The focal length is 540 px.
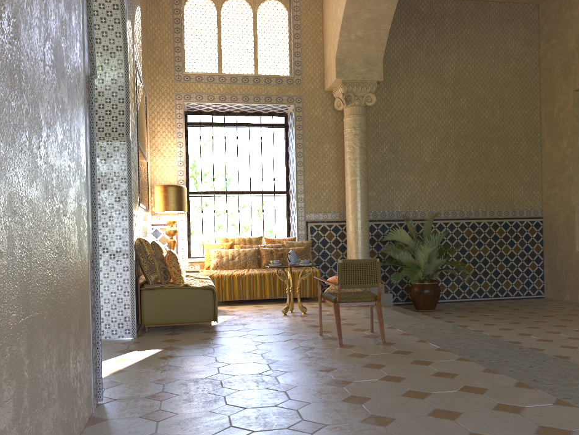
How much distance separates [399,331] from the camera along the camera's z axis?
28.2 ft

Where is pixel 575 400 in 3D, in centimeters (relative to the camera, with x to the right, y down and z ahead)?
(260, 166, 486)

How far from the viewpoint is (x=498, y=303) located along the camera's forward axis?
1445 cm

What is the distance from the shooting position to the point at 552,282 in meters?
15.1

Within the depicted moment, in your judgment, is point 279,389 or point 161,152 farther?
point 161,152

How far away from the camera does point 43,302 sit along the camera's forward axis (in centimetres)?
333

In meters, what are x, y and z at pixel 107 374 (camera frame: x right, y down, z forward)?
(-2.10, 1.82, 6.25)

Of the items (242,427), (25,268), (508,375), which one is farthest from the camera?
(508,375)

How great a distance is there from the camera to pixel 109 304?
8479 millimetres

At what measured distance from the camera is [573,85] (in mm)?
14308

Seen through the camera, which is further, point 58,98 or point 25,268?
point 58,98

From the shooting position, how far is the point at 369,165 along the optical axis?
14.6 meters

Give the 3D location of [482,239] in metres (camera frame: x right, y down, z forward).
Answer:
(5.39, 0.60, 15.14)

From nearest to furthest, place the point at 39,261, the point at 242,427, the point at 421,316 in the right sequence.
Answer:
the point at 39,261
the point at 242,427
the point at 421,316

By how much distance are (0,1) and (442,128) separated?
13.6 meters

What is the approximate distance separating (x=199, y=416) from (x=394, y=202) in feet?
35.7

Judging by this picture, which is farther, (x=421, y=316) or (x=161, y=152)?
(x=161, y=152)

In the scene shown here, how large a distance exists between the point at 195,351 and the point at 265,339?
1187mm

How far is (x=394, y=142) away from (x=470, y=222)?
3095mm

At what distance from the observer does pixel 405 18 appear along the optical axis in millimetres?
14950

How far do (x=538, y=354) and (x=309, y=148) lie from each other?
327 inches

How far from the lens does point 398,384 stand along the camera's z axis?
5520mm

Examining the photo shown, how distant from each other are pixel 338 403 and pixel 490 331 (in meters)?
6.42
